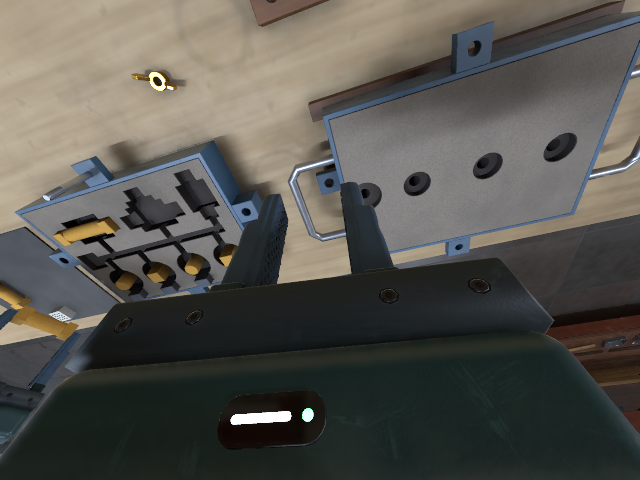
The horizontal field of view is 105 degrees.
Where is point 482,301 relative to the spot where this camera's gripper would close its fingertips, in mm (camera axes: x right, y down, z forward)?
(40, 36, -97)

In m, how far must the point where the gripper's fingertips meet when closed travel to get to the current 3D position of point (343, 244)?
0.297

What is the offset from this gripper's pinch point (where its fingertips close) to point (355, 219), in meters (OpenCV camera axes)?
(0.020, 0.014, -0.041)

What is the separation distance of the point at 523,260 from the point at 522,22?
1.732 metres

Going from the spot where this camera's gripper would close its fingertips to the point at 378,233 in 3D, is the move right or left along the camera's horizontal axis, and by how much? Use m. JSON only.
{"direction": "right", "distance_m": 0.028}

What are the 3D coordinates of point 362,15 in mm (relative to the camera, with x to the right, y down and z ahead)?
(44, -232, 255)

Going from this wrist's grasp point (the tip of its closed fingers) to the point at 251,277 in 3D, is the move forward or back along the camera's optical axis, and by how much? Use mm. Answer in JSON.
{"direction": "back", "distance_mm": 58}

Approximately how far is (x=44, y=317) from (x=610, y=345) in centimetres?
283.1

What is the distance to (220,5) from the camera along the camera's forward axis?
249mm

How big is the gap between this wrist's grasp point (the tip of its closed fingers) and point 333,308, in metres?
0.100

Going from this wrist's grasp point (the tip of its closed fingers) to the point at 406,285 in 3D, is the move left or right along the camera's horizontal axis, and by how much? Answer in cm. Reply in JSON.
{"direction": "right", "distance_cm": 2.6}

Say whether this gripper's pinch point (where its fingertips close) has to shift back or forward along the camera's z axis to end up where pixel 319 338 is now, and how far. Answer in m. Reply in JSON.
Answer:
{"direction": "back", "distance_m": 0.097}

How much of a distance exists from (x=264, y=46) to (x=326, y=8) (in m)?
0.074

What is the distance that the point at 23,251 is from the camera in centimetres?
44.1

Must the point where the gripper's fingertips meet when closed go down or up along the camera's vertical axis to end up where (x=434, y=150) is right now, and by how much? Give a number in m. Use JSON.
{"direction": "up", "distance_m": 0.077}

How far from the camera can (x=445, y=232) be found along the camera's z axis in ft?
1.133

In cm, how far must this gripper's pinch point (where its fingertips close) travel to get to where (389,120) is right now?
16.4

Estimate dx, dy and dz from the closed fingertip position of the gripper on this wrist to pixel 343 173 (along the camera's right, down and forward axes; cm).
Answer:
(3.2, -5.6, 14.0)

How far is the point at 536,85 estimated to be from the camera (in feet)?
0.779

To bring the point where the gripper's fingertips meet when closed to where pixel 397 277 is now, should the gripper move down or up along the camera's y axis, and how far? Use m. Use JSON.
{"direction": "down", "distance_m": 0.032}
